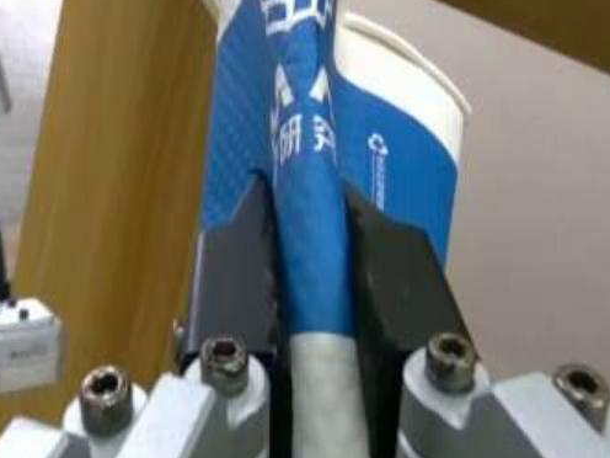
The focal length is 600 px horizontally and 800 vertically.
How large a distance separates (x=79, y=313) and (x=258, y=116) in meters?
0.47

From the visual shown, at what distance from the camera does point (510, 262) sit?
92.6cm

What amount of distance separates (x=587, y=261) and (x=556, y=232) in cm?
5.0

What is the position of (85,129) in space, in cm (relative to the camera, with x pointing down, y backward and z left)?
(-6.3, -49.0, 18.7)

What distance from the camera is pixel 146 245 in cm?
60.2

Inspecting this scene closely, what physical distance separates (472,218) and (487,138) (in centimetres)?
9.4

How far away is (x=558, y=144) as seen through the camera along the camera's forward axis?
887 mm

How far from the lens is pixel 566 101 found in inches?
34.57

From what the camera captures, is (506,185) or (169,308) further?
(506,185)

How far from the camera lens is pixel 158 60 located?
0.53 meters

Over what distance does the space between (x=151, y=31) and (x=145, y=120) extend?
6.3cm

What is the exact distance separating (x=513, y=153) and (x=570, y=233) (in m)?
0.12

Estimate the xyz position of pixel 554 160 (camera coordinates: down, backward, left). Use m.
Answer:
(-0.074, -0.891, -0.354)

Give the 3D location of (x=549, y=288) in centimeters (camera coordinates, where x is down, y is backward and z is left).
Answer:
(6.5, -90.1, -35.0)

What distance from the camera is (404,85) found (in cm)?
16.0

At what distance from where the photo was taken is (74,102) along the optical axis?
0.47 metres

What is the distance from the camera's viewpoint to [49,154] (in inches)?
18.99

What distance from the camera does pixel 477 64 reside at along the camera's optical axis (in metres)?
0.94

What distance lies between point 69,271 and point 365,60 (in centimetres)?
44.1
